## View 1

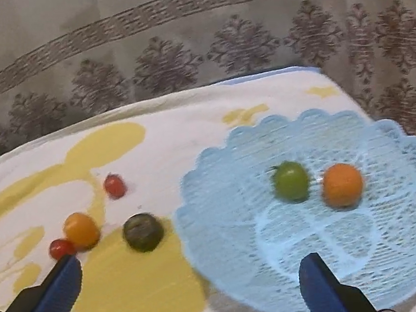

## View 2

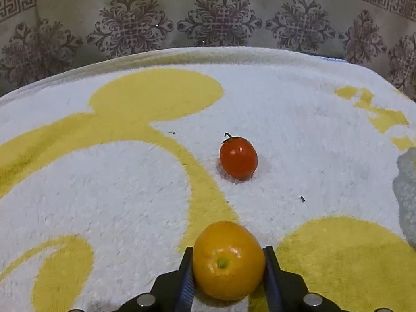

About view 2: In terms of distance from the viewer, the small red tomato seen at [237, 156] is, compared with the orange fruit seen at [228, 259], farther.
